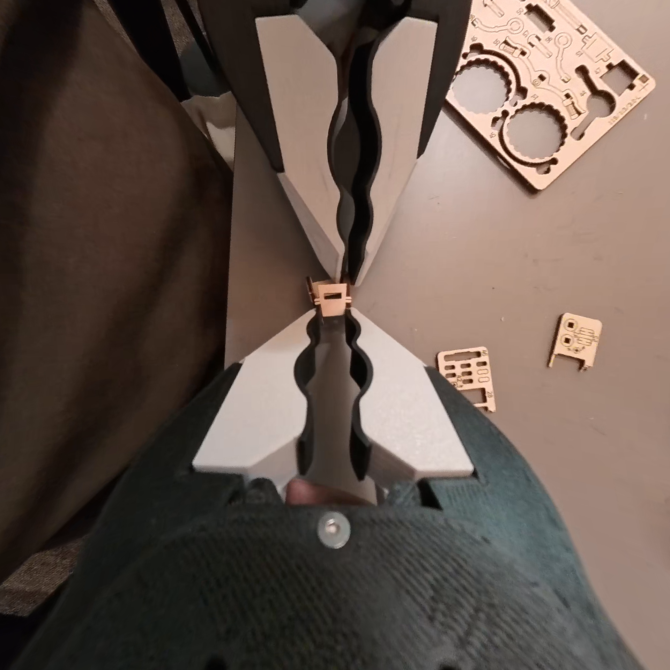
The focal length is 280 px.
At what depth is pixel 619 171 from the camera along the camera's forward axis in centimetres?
16.3

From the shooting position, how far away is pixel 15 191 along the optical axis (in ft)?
0.38

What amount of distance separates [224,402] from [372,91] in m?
0.12

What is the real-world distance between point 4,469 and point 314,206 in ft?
0.56

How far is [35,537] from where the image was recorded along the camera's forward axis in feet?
0.46

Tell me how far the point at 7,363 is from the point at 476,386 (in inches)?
8.72

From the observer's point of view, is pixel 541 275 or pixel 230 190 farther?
pixel 230 190

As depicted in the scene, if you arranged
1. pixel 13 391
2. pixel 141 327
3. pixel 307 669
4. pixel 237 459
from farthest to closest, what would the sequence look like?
1. pixel 141 327
2. pixel 13 391
3. pixel 237 459
4. pixel 307 669

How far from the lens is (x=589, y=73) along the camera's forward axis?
0.16 meters

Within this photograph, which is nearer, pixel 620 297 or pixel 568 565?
pixel 568 565

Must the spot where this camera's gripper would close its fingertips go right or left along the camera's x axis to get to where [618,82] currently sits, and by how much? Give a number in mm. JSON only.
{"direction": "right", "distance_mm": 166}

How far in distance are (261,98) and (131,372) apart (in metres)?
0.15

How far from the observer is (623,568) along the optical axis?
0.16m

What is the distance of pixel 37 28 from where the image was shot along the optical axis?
0.12 m

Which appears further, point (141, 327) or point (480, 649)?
point (141, 327)

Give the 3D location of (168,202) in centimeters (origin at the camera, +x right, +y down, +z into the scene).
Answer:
(-9.5, -7.6, 16.1)

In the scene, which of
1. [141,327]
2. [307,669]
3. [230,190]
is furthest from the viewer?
[230,190]

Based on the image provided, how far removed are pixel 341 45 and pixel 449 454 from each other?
6.22 inches

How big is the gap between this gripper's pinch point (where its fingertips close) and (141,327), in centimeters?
10.8

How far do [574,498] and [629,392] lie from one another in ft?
0.22

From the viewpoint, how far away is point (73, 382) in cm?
13.4

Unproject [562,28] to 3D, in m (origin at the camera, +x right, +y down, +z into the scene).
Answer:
(0.133, -0.179, 0.164)

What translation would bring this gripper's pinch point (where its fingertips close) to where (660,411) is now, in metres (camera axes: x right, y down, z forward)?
(0.184, 0.058, 0.007)

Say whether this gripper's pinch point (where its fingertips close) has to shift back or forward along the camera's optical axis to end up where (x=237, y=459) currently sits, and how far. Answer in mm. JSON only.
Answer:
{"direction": "back", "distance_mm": 87}

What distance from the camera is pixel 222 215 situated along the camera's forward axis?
0.19 m

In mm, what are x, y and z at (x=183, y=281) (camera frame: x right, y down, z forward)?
(-92, -33, 171)

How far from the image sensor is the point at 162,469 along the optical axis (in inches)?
2.48
